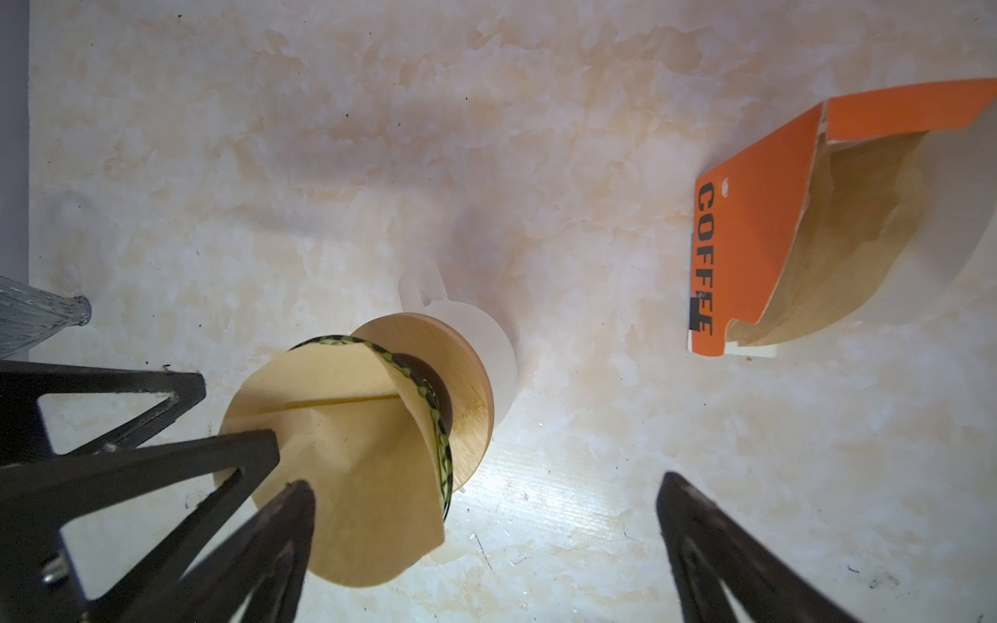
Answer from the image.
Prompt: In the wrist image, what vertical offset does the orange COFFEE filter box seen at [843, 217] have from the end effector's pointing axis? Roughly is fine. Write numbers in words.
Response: Five centimetres up.

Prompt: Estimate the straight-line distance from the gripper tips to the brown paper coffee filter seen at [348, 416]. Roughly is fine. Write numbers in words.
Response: Eleven centimetres.

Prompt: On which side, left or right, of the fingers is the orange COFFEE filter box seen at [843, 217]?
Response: Right.

